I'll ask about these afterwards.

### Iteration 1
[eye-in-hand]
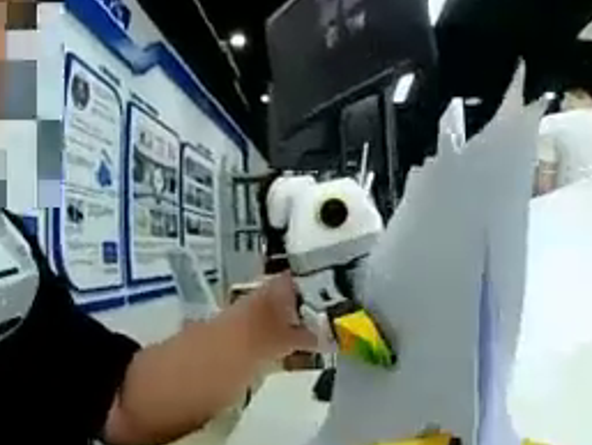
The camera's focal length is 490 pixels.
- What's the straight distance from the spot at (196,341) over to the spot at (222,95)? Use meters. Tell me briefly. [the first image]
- approx 4.67 metres

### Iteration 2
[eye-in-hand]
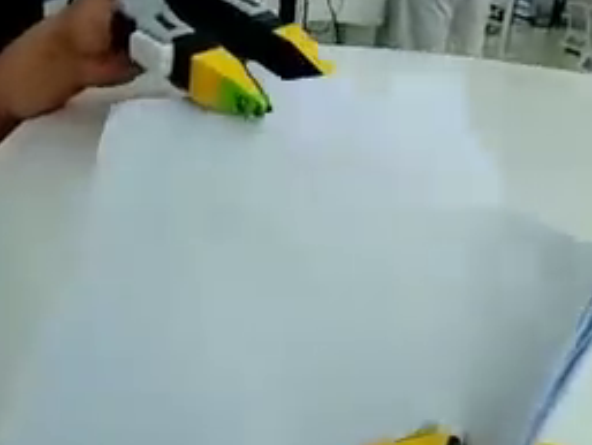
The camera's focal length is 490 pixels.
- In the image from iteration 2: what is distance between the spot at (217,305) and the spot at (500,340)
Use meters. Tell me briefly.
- Somewhere around 0.10 metres.
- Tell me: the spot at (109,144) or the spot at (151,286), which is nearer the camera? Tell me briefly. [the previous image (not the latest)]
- The spot at (109,144), I think.
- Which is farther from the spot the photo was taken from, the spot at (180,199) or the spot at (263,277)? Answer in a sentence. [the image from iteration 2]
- It's the spot at (180,199).
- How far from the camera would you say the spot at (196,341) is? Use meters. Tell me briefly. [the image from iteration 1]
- Depth: 0.47 metres.
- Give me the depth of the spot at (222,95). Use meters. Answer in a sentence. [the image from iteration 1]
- I'd say 4.87 metres.
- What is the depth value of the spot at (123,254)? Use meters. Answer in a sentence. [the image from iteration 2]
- It's about 0.20 metres away.
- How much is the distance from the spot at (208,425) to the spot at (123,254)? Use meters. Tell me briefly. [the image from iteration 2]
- Roughly 0.10 metres in a straight line.
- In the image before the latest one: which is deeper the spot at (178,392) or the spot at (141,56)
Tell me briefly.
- Looks like the spot at (141,56).
